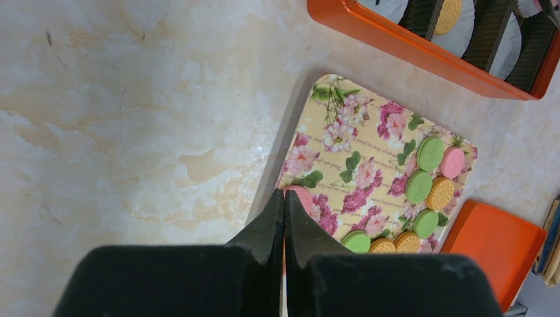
Prompt: how about the spot at pixel [27, 124], is it farther than 46 centimeters from the camera
True or false?
Response: false

Prompt: in the picture how much farther away the spot at pixel [538, 236] is than the spot at pixel [123, 88]
Answer in cm. Round it.
Response: about 39 centimeters

Prompt: distance from camera to the spot at pixel [438, 293]? Answer in cm. Round it.
Response: about 3 centimeters

Prompt: Quick one: the spot at pixel [542, 191] nearer the lens than the spot at pixel [471, 234]? True or false?
Response: false

Prompt: Quick sanity check: the spot at pixel [279, 242] more than 20 centimeters out from the camera? True or false?
Response: false

Prompt: Give me the direct distance from the spot at pixel [538, 236] to the spot at pixel [438, 293]. Answer in cm. Round it.
Response: about 78 centimeters

Prompt: Let me check the distance from the spot at pixel [279, 242] to the spot at pixel [27, 124]. Answer in cm. Round it.
Response: about 21 centimeters

